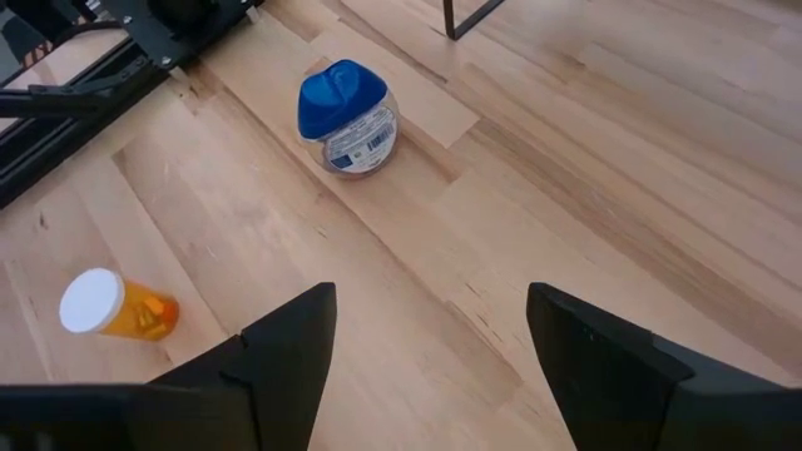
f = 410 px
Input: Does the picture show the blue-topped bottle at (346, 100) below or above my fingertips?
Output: Above.
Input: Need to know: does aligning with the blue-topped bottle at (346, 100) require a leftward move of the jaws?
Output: Yes.
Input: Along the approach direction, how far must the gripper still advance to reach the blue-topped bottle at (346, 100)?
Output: 18.9 cm.
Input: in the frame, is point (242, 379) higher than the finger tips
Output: No.
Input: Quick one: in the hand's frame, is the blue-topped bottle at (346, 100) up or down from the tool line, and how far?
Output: 4.0 cm up.
